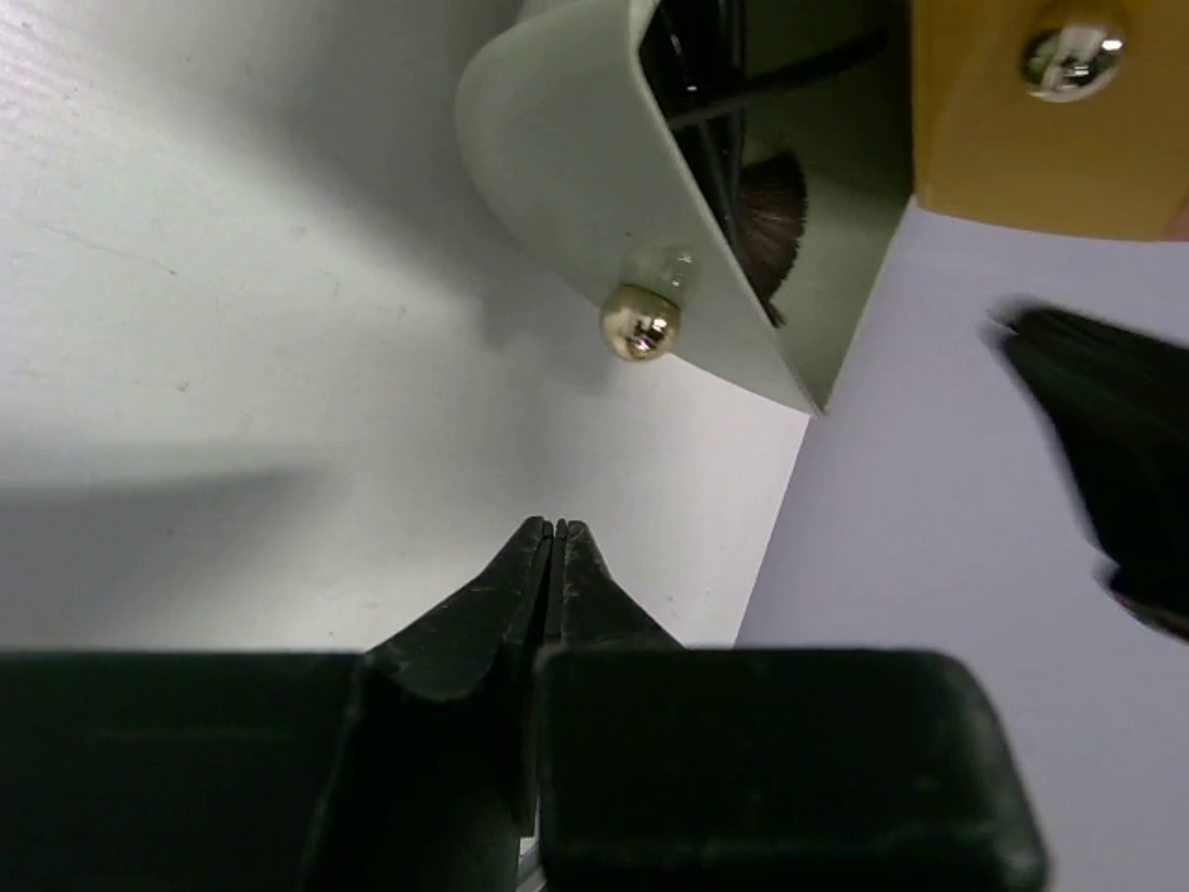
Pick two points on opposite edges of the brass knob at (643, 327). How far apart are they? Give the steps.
Real size ≈ 2.1 cm
Edges: (603, 312), (674, 339)
Apparent size = √((674 - 603)² + (339 - 312)²) = 76 px
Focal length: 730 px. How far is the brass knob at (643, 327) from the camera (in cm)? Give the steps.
Distance = focal length × real size / apparent size = 730 × 2.1 / 76 = 20.2 cm
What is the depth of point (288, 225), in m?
0.166
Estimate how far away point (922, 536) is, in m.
0.685
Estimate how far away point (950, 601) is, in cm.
67.4
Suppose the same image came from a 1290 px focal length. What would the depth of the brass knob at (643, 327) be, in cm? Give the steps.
Distance = focal length × real size / apparent size = 1290 × 2.1 / 76 = 35.6 cm
